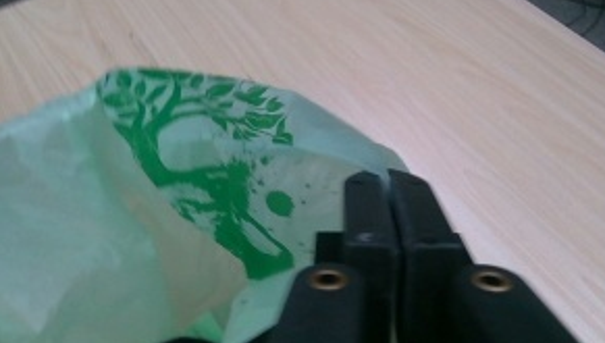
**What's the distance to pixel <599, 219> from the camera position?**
28.3 centimeters

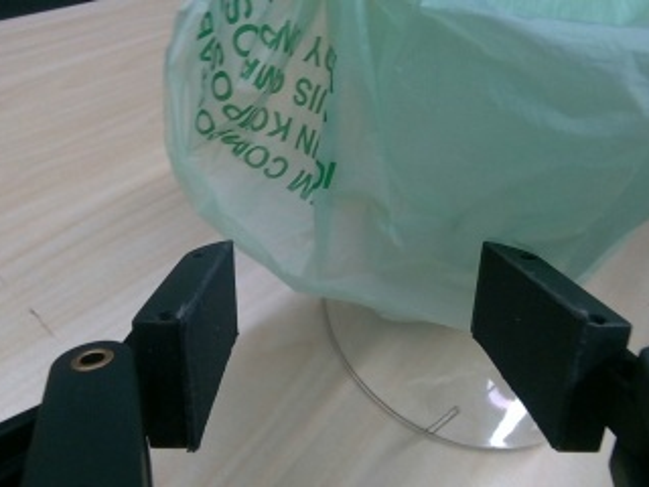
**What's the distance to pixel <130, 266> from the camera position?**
21.5 centimeters

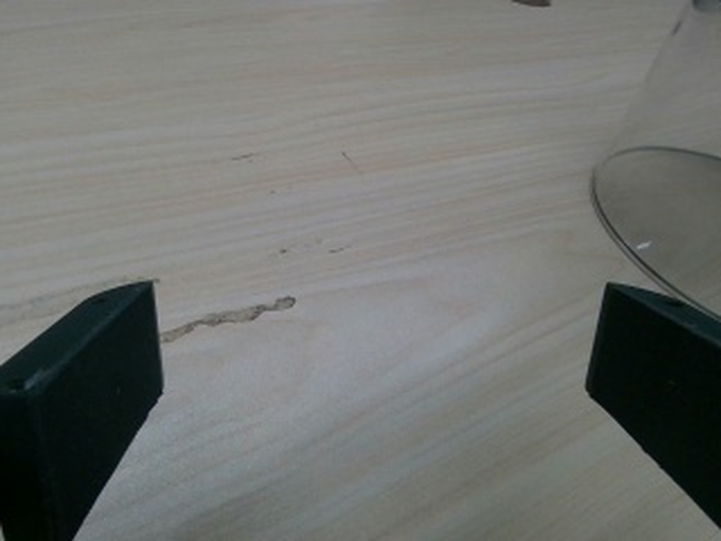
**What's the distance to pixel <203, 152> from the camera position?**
20.6 centimeters

